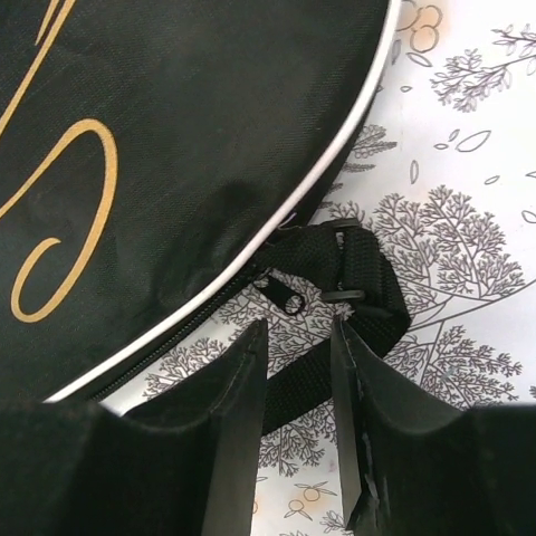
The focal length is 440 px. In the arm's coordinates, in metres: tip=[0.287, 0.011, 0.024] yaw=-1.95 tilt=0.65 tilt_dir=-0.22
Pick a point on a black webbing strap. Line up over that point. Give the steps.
Black webbing strap: pixel (348, 268)
Going straight down, the gripper lands at: (304, 315)
Error right in the picture: about 0.017 m
Error up in the picture: about 0.023 m
Picture right, in the arm's axes = (cos(yaw), sin(yaw)) = (cos(-1.95), sin(-1.95)) = (-0.370, -0.929)
Picture up, in the arm's axes = (-sin(yaw), cos(yaw)) = (0.929, -0.370)
Move = error right * picture right + error up * picture up = 0.017 * (-0.370, -0.929) + 0.023 * (0.929, -0.370) = (0.015, -0.024) m
New position = tip + move = (0.287, 0.011) + (0.015, -0.024) = (0.302, -0.013) m
Distance to move = sqrt(0.015^2 + (-0.024)^2) = 0.028 m
Already lined up (within 0.02 m)? 0.028 >= 0.02, so no
